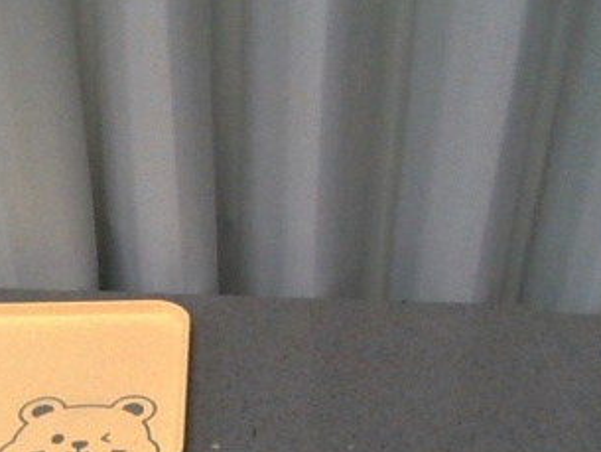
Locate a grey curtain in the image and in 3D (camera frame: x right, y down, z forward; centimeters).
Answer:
[247, 56], at (-4.5, -13.8, 66.8)

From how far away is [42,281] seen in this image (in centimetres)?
71.0

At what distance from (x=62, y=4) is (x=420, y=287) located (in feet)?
1.29

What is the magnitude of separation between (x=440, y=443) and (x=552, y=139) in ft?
1.00

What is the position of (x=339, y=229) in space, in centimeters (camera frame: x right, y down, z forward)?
(3.4, 0.5, 71.4)

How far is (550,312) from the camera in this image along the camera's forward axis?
70.3cm

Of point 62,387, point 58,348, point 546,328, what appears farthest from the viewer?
point 546,328

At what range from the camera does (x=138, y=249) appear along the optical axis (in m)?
0.71

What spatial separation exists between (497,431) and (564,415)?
0.186ft

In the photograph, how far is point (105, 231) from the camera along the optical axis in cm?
71.8

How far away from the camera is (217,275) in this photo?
2.415ft

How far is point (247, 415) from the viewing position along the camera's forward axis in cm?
54.5

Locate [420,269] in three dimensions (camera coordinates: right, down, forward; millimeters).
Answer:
(109, 41, 733)

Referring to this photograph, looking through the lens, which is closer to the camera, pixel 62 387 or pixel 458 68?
pixel 62 387

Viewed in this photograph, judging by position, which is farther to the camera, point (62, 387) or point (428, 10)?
point (428, 10)

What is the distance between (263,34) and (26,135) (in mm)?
211

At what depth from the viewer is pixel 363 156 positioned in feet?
2.29

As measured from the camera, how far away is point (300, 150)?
67.7 centimetres
